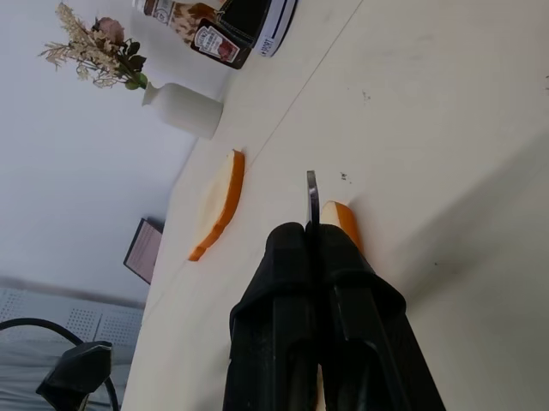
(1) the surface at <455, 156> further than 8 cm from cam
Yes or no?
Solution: Yes.
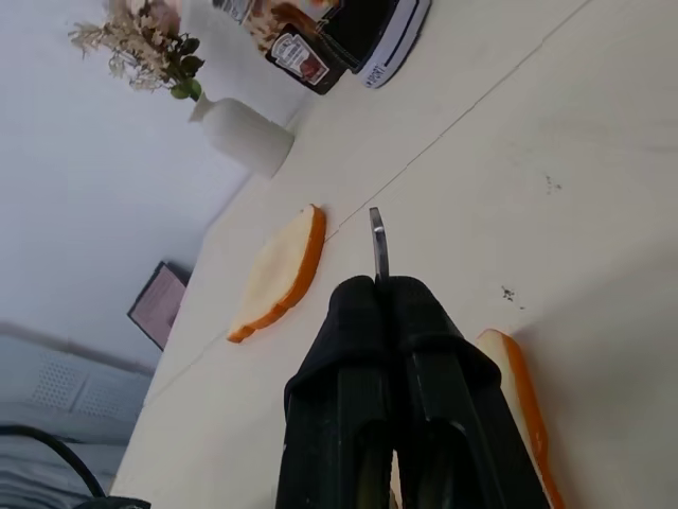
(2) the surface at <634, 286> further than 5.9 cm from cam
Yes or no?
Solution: Yes.
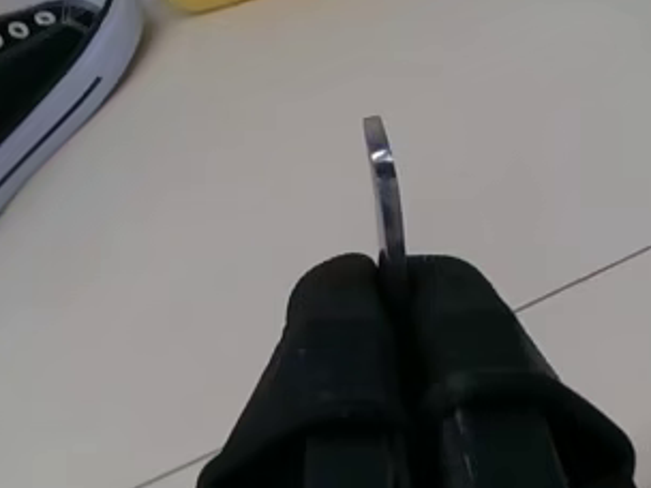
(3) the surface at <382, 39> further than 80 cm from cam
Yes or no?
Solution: No.
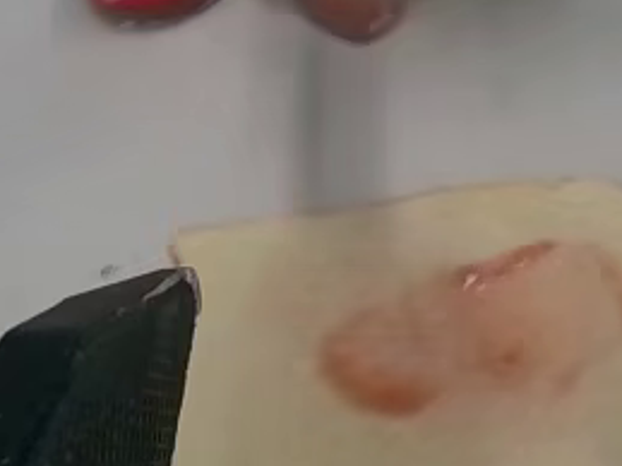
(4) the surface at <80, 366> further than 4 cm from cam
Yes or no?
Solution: Yes.
